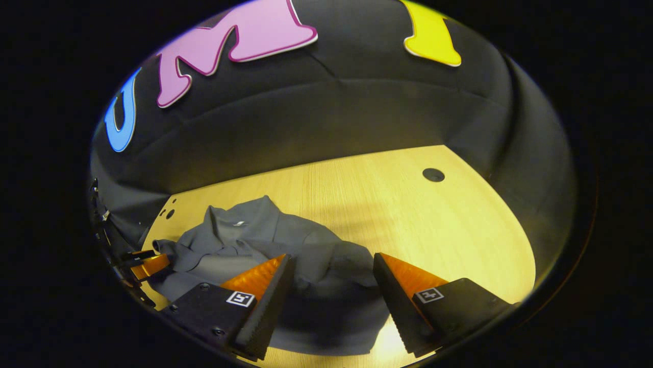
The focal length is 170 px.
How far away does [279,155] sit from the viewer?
1.333ft

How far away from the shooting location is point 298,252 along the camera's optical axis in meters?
0.228

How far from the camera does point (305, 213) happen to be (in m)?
0.319

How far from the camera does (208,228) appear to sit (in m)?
0.298

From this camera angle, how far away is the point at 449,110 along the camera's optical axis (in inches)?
11.98

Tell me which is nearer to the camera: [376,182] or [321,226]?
[321,226]

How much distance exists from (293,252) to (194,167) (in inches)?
16.83

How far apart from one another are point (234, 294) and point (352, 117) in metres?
0.380

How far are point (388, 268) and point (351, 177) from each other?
0.951 feet

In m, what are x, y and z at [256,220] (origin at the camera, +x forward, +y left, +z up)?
(0.298, 0.140, -0.072)

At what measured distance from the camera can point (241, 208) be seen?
34.4 cm

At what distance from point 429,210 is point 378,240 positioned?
11.9cm

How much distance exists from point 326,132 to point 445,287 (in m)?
0.376

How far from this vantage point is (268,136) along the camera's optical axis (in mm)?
346

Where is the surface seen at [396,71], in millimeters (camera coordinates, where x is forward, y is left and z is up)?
(227, -140, 267)

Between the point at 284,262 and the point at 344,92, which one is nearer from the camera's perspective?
the point at 284,262

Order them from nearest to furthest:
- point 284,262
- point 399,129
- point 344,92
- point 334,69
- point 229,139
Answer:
1. point 284,262
2. point 334,69
3. point 344,92
4. point 229,139
5. point 399,129

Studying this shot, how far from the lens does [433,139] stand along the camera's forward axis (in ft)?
1.325

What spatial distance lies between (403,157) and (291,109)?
1.037 feet

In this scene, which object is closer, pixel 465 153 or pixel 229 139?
pixel 229 139

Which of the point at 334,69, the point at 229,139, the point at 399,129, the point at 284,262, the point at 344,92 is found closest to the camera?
the point at 284,262

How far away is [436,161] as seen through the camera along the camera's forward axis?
0.369m

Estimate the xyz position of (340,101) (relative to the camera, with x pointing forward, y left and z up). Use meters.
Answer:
(0.293, -0.026, 0.200)
